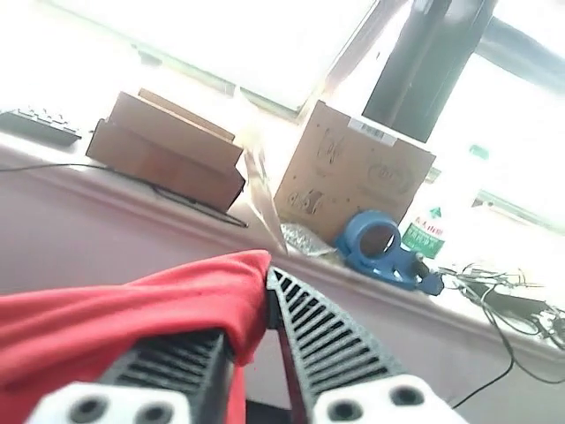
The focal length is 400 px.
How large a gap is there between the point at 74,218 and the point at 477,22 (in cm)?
77.2

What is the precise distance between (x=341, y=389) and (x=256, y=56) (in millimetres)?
1023

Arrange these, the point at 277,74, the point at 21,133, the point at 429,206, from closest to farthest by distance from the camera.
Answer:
the point at 21,133, the point at 429,206, the point at 277,74

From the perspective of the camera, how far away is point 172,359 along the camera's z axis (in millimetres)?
89

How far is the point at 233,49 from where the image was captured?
3.291 feet

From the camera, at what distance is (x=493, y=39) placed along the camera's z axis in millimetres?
1058

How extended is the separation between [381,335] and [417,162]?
0.273 m

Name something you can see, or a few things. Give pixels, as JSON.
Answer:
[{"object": "red shirt", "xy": [116, 309]}]

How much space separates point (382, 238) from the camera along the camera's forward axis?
642 millimetres

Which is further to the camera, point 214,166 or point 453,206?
point 453,206

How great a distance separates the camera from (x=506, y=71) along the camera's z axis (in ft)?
3.701

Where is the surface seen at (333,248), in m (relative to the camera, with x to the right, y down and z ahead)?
(0.085, 0.065, 0.615)

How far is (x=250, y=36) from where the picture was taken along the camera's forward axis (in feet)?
3.260

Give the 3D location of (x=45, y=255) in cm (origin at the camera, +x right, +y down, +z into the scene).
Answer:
(-30.3, 6.4, 52.5)

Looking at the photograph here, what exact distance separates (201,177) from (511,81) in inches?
40.67

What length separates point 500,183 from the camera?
1.263m

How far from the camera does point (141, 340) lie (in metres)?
0.096

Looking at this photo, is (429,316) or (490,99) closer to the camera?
(429,316)
